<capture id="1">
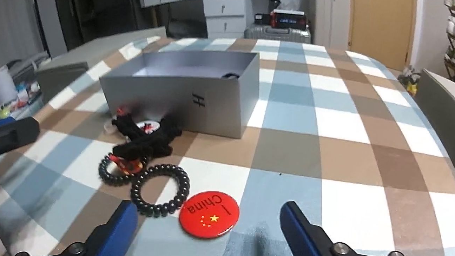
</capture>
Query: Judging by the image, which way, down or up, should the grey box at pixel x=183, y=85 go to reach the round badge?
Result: down
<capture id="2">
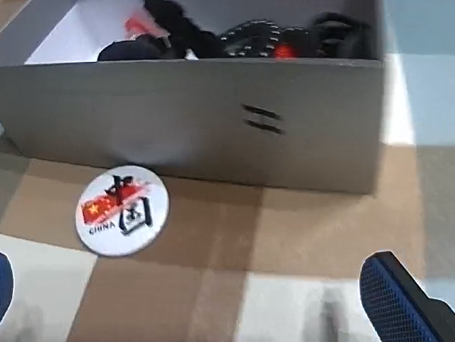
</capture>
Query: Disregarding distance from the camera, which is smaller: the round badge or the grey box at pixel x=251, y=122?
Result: the round badge
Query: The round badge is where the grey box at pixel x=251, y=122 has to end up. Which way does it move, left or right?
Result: left
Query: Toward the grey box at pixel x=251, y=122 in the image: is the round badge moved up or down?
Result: up
